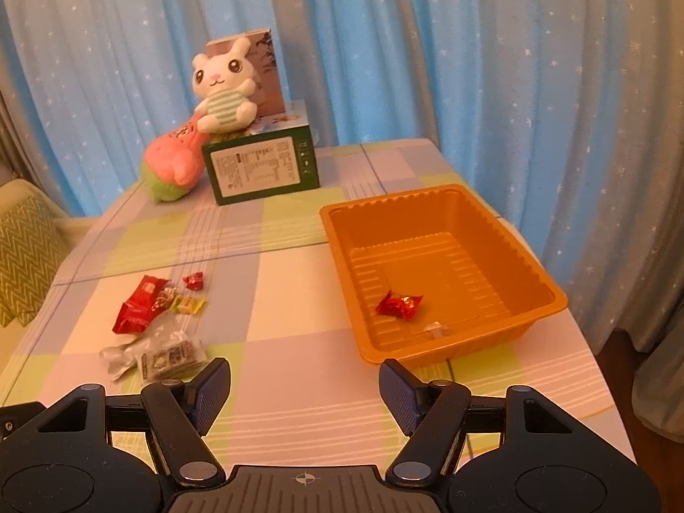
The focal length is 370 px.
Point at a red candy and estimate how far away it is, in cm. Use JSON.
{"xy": [396, 305], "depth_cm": 39.4}
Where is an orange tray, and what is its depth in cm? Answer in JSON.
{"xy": [434, 243], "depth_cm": 49.1}
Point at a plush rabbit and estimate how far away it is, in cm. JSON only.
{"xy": [223, 83], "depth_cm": 58.2}
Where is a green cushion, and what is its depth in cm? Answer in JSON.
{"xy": [17, 254], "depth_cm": 102.5}
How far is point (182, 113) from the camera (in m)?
0.964
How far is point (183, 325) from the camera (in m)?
0.451
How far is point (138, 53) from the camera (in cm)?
83.7
